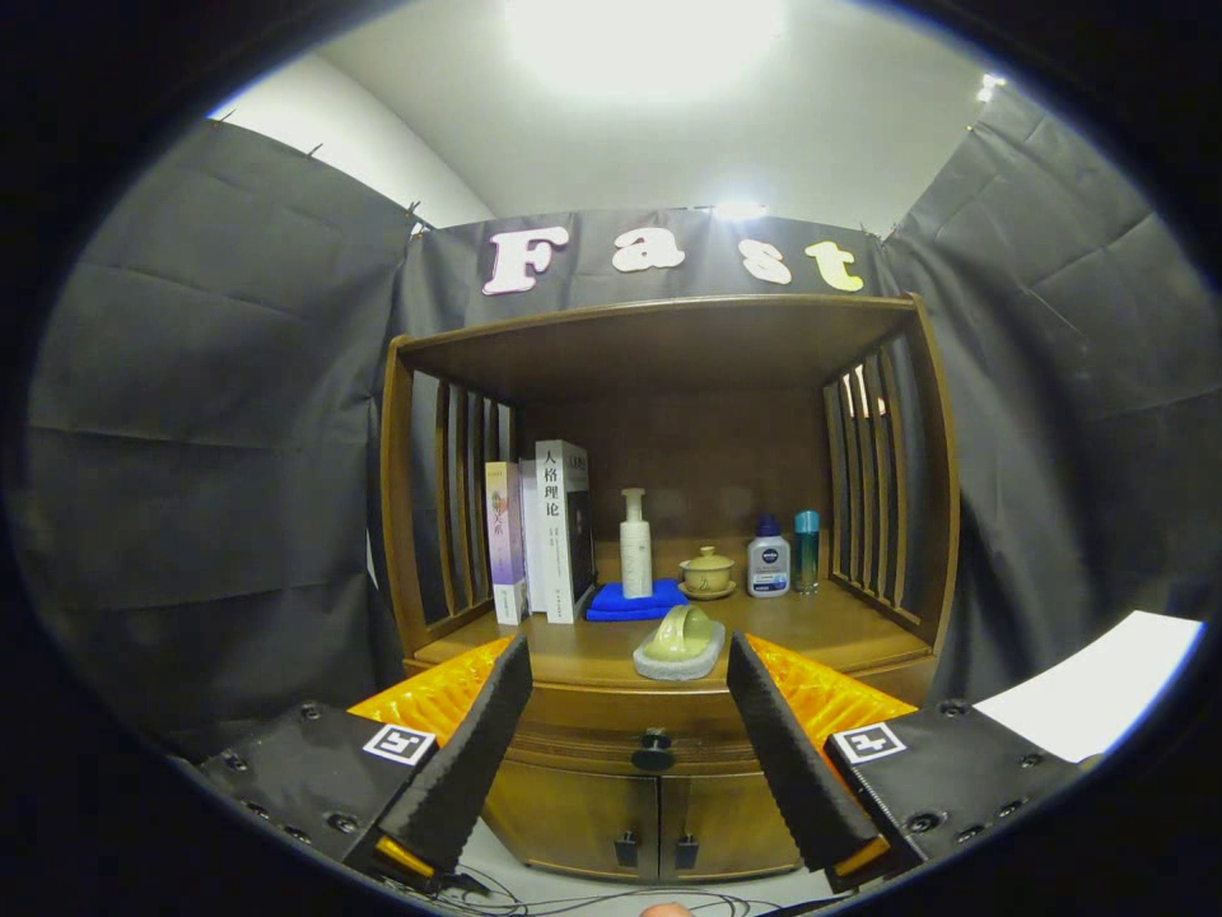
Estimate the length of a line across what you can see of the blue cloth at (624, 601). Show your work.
Physical size: about 12.5 cm
Opposite edges: (591, 604), (685, 596)
Size in pixels = sqrt((685 - 591)^2 + (604 - 596)^2) = 94 px
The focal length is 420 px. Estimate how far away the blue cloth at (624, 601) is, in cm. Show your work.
Depth = focal length * physical size / size in pixels = 420 * 12.5 / 94 = 55.9 cm
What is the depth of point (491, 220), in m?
1.273
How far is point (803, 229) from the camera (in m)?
1.428
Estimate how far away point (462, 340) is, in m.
0.383
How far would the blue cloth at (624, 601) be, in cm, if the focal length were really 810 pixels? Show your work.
Depth = focal length * physical size / size in pixels = 810 * 12.5 / 94 = 107.7 cm
